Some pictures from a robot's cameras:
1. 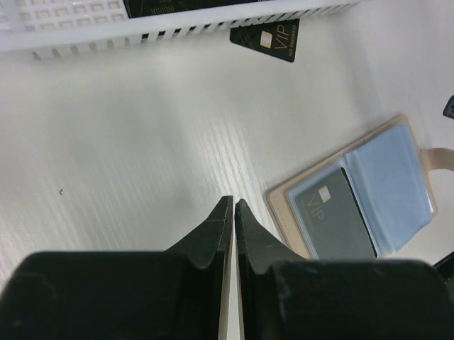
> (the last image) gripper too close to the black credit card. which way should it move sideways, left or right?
left
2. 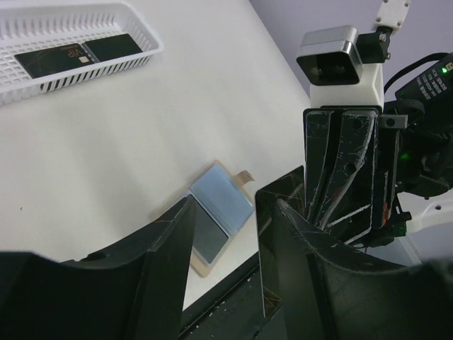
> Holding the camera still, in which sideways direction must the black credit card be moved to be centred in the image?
right
